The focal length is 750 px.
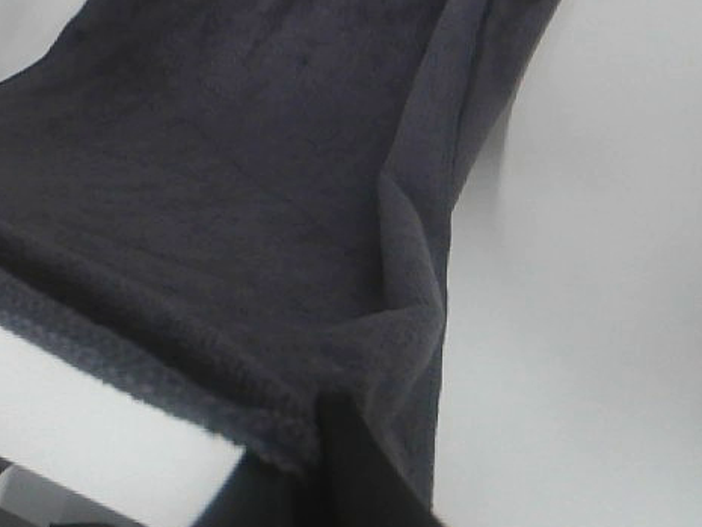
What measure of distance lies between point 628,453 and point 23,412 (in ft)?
1.12

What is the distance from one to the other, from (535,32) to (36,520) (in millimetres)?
394

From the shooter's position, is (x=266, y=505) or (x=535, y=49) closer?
(x=266, y=505)

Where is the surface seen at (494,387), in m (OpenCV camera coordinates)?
(0.077, 0.067, 0.413)

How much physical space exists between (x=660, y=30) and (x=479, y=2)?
0.325 feet

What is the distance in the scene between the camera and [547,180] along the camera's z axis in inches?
16.26

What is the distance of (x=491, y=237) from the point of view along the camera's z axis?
1.363 ft

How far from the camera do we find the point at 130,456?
436 millimetres

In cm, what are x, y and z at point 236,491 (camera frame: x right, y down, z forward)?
(-1.3, 2.6, 8.7)

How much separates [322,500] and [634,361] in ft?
1.13

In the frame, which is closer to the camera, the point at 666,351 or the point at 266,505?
the point at 266,505

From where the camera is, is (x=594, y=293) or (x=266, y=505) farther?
(x=594, y=293)

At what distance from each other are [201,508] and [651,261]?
28.0 cm

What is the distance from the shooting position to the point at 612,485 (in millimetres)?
404

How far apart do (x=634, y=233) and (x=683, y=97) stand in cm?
7.5

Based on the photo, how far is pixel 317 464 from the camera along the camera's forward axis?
0.10 meters

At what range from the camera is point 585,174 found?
41.1cm

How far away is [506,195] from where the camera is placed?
0.41m

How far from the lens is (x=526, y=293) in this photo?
1.353 feet

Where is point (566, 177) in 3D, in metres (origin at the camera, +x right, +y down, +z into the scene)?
(0.115, -0.046, 0.412)

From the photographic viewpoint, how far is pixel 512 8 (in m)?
0.40
